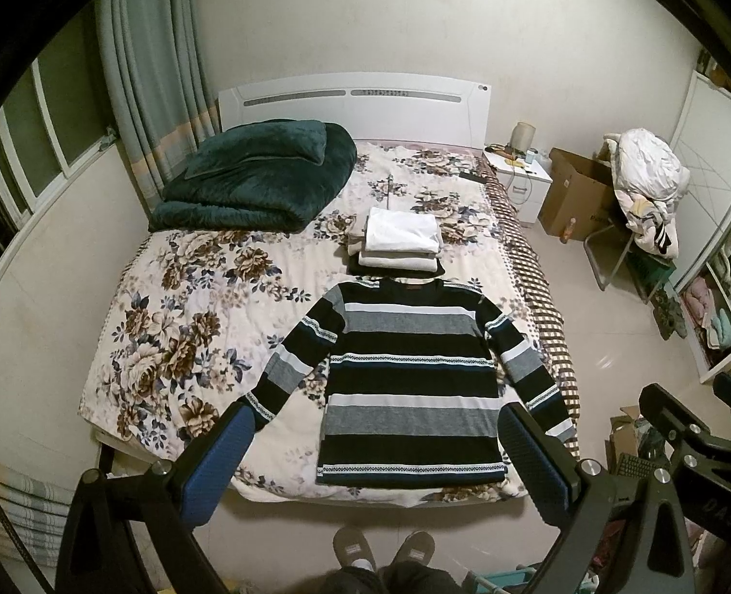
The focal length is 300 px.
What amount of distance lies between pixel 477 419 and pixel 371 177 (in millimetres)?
1156

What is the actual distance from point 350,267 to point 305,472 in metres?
0.628

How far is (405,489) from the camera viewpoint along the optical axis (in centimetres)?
56.0

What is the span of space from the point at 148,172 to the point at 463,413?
1.717m

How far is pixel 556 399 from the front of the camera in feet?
2.094

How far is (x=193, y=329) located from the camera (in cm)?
79.6

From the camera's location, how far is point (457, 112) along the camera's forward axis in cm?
154.5

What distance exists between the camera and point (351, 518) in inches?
32.00

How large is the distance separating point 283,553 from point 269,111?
2.308 metres

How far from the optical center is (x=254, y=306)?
2.820 feet

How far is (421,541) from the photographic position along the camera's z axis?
74.5 centimetres

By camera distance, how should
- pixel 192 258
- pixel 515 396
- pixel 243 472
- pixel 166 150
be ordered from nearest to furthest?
pixel 243 472, pixel 515 396, pixel 192 258, pixel 166 150

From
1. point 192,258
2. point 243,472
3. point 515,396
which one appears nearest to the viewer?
point 243,472

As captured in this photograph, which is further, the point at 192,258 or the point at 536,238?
the point at 536,238

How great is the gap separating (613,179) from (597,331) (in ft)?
3.228

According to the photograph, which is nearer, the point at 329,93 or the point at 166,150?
the point at 166,150

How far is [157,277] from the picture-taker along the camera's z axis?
0.930 m

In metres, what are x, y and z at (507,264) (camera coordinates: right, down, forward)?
(0.504, -0.123, 0.960)

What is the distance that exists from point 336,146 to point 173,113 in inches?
40.91

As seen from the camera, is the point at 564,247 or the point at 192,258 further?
the point at 564,247

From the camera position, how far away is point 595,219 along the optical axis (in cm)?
160.9

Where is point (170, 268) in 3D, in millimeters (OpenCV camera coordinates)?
(-751, -119, 954)

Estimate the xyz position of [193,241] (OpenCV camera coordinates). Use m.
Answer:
(-0.706, -0.234, 1.043)
